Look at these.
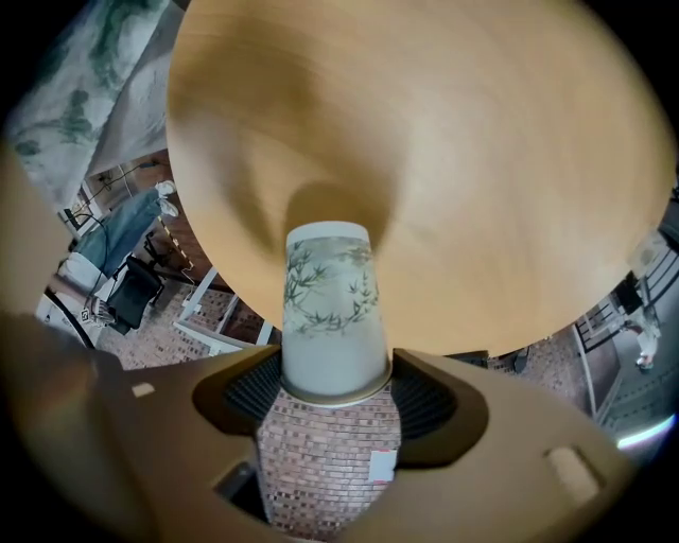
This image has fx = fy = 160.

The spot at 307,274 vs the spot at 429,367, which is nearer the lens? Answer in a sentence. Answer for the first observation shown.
Of the spot at 307,274 and the spot at 429,367, nearest the camera position is the spot at 429,367.
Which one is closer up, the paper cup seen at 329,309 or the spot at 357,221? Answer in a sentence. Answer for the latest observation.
Of the paper cup seen at 329,309 and the spot at 357,221, nearest the camera position is the paper cup seen at 329,309.
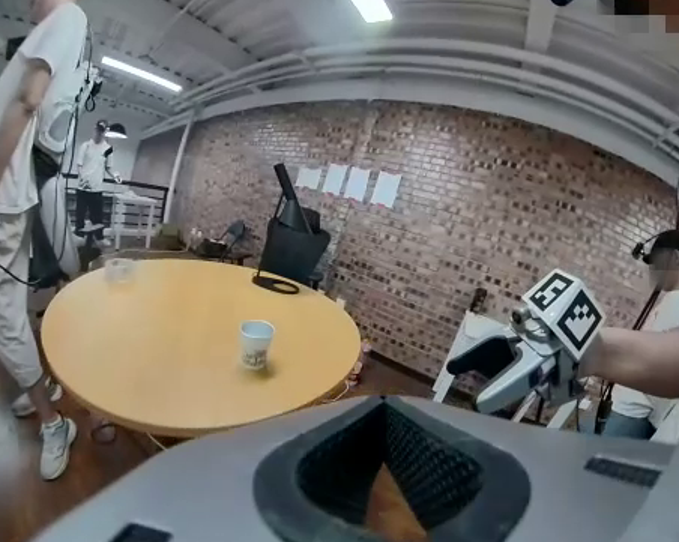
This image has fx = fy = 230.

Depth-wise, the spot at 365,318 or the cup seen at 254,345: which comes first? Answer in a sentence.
From the camera's viewpoint, the closer of the spot at 365,318 and the cup seen at 254,345 is the cup seen at 254,345.
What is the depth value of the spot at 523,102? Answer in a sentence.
From where the picture was taken, the spot at 523,102 is about 1.231 m away.
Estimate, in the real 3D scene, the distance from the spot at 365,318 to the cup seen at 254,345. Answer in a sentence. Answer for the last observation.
The Euclidean distance from the spot at 365,318 to the cup seen at 254,345 measures 1.633 m.
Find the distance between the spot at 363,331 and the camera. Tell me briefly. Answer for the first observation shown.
The spot at 363,331 sits 0.075 m from the camera.
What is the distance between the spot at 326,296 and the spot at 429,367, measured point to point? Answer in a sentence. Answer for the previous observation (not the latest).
The vector from the spot at 326,296 to the spot at 429,367 has a length of 0.056 m.
